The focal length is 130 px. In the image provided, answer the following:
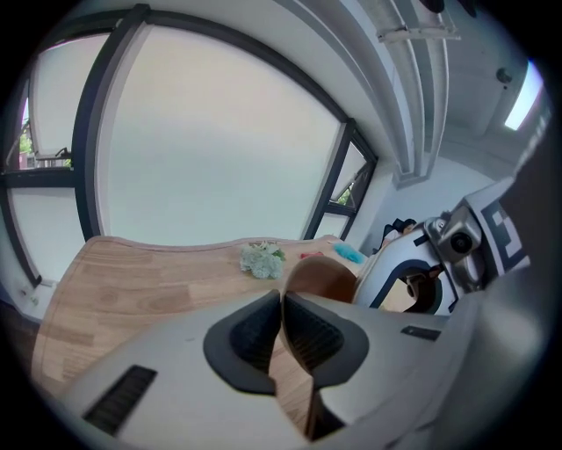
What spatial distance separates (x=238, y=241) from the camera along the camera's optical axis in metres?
0.54

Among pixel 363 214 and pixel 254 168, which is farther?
pixel 363 214

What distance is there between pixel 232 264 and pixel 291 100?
1.00 metres

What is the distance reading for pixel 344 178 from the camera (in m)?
1.54

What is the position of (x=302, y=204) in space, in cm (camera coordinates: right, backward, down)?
(20.2, -116.5, -15.4)

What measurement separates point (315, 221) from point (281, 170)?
62.1cm

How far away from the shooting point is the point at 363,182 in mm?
1680

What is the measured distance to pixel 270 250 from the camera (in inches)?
14.87

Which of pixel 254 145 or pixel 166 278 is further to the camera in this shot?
pixel 254 145

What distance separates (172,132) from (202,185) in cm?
31.8

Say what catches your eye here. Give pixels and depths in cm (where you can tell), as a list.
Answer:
- flowers (262, 261): 38.0 cm
- bowl (324, 280)

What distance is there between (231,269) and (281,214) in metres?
0.74

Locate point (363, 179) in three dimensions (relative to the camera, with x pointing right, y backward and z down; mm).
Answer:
(1198, -1677, -602)

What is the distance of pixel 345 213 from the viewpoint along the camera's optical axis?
1623mm

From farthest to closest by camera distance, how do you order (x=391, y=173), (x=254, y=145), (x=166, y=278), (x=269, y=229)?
(x=391, y=173) → (x=269, y=229) → (x=254, y=145) → (x=166, y=278)

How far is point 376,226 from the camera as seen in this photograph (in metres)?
1.73

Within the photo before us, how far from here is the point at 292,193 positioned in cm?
105.0

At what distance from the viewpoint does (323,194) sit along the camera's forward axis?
1.19 m
